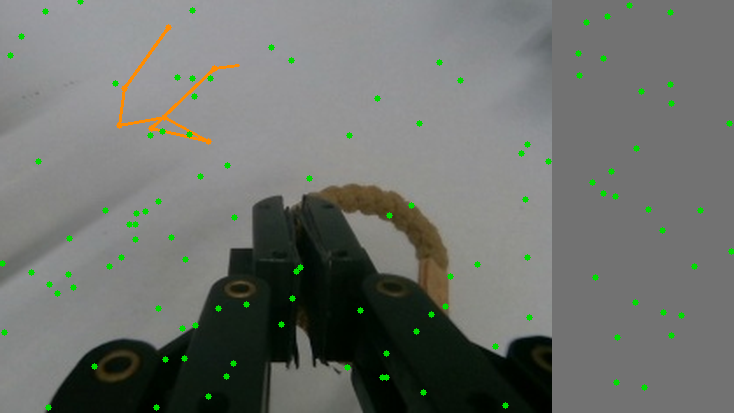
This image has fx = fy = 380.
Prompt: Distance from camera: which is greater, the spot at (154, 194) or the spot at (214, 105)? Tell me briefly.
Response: That's the spot at (214, 105).

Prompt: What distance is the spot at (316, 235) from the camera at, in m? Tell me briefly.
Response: Roughly 0.085 metres.

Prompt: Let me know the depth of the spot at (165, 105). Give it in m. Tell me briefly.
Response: The depth is 0.200 metres.

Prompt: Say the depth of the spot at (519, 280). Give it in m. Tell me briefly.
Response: 0.184 metres, roughly.

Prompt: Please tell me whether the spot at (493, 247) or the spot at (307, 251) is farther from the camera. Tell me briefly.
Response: The spot at (493, 247) is the farther one.

